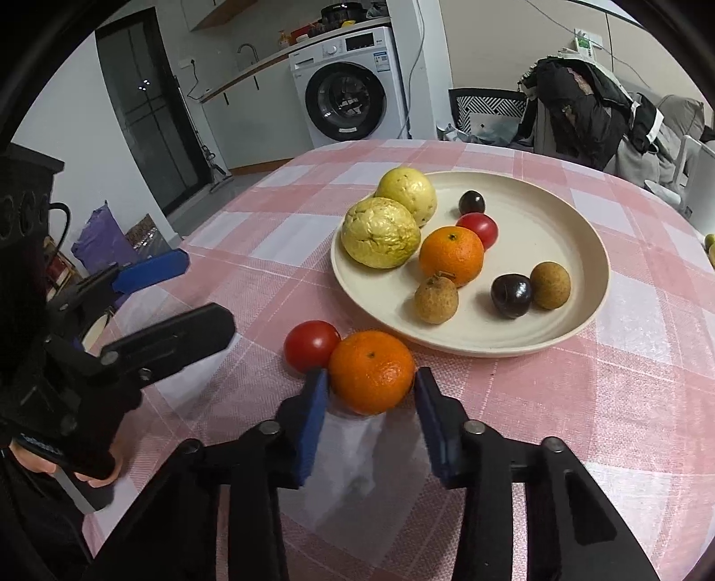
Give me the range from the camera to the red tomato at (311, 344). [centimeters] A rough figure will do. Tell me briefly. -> Seen from the camera, the red tomato at (311, 344) lies at a depth of 14 centimeters.
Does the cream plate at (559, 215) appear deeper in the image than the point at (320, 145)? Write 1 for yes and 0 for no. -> 0
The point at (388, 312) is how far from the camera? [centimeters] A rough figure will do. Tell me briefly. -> The depth of the point at (388, 312) is 17 centimeters.
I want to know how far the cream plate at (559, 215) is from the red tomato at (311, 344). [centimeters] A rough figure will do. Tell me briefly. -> Going straight from the cream plate at (559, 215) to the red tomato at (311, 344) covers 22 centimeters.
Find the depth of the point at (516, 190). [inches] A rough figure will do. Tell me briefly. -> The point at (516, 190) lies at roughly 8 inches from the camera.
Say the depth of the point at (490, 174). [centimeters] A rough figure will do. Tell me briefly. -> The distance from the camera to the point at (490, 174) is 22 centimeters.
